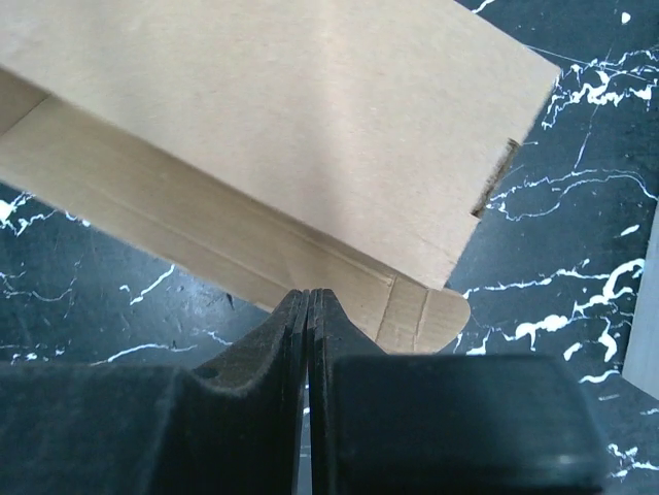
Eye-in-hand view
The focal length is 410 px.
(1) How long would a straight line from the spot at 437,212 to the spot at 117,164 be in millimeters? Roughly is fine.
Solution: ~139 mm.
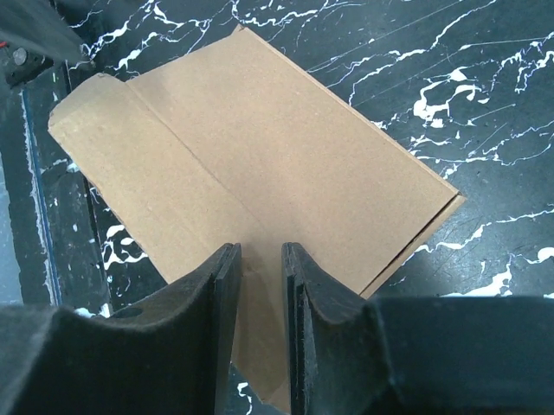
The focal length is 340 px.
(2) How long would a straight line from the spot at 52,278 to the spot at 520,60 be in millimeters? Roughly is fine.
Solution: ~452 mm.
